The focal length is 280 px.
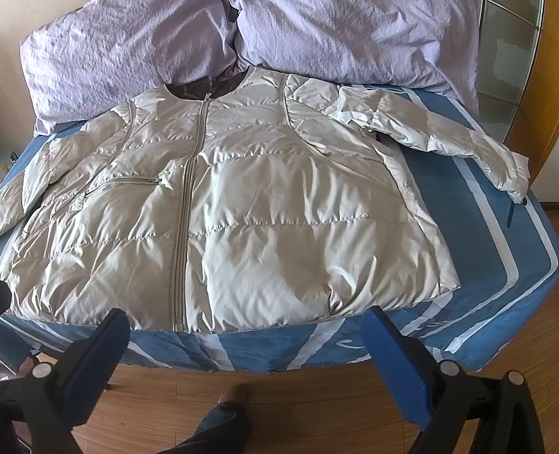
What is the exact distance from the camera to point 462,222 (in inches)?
12.96

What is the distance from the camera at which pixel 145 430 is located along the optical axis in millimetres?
719

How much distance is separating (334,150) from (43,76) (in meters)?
0.747

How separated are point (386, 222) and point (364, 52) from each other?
1.477 ft

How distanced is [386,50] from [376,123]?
31.2 cm

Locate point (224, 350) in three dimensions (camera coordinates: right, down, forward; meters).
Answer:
(-0.067, 0.158, 0.327)

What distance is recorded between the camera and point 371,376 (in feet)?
2.718

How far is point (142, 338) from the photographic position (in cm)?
29.3

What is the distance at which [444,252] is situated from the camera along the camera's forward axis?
0.783 feet

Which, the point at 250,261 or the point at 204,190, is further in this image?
the point at 204,190

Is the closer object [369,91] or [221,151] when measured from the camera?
[221,151]

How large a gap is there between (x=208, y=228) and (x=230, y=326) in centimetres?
9.9

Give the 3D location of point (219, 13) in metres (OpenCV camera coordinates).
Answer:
(-0.119, -0.482, 0.481)

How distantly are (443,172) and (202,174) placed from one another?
0.368m

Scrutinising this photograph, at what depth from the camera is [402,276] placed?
0.227 metres

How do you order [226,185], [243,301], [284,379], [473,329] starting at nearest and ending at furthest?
1. [243,301]
2. [226,185]
3. [473,329]
4. [284,379]

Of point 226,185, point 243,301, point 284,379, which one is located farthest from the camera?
point 284,379

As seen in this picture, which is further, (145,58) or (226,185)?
(145,58)

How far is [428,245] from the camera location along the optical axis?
0.814 ft

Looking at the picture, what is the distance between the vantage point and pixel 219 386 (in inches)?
32.71

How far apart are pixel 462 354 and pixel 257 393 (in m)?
0.652

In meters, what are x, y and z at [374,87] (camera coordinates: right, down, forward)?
(0.225, -0.316, 0.557)

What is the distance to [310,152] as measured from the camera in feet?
1.086
